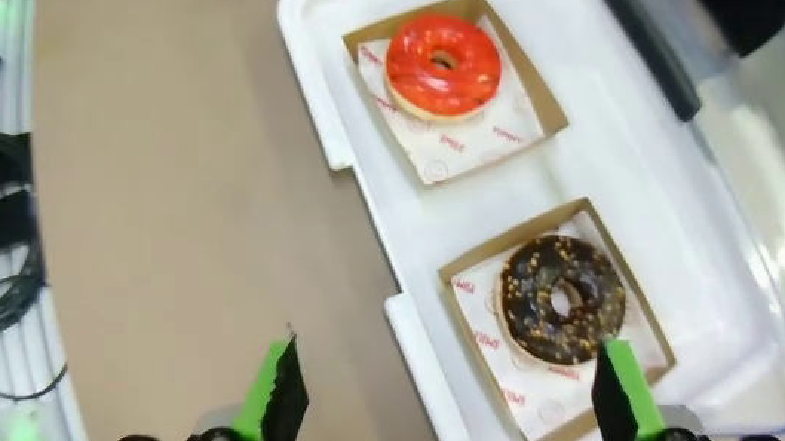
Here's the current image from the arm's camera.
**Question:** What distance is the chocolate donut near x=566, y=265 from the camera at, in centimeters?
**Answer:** 36.5 centimeters

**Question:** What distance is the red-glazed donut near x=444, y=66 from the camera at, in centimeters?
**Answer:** 42.4 centimeters

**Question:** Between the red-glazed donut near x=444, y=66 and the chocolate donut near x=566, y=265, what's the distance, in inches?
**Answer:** 7.3 inches

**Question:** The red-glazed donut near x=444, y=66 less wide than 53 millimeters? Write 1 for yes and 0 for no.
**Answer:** 0

